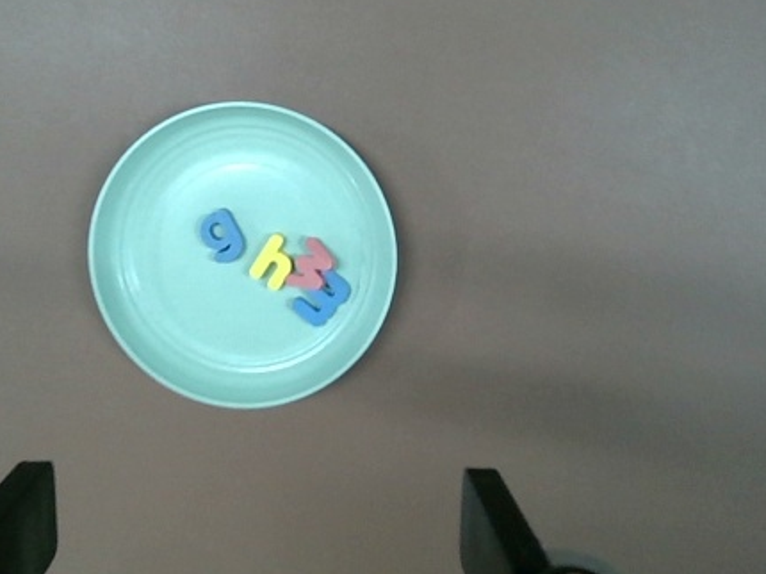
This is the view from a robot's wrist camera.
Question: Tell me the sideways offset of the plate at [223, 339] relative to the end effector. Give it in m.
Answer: left: 0.045

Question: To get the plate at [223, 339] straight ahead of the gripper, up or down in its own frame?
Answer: down

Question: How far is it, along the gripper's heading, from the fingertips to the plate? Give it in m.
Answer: 0.311

